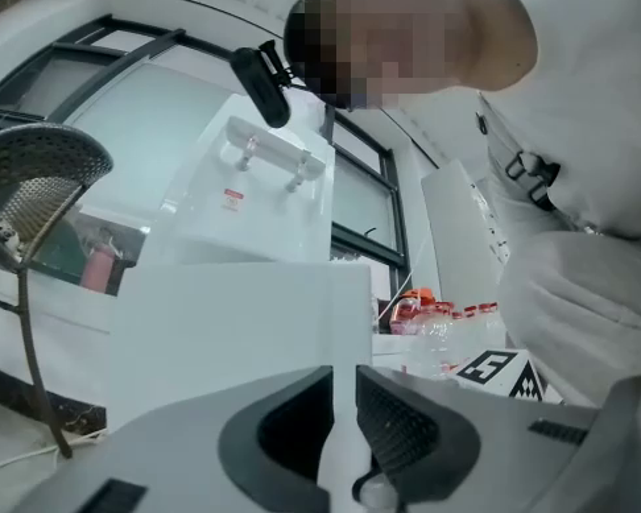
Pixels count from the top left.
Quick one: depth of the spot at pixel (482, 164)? ~2.27 m
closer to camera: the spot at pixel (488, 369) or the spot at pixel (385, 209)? the spot at pixel (488, 369)
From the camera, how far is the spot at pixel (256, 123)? ~0.37 m
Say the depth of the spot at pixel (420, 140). ~2.20 m
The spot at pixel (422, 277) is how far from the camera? ~1.44 m
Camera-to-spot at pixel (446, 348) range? ~0.59 m
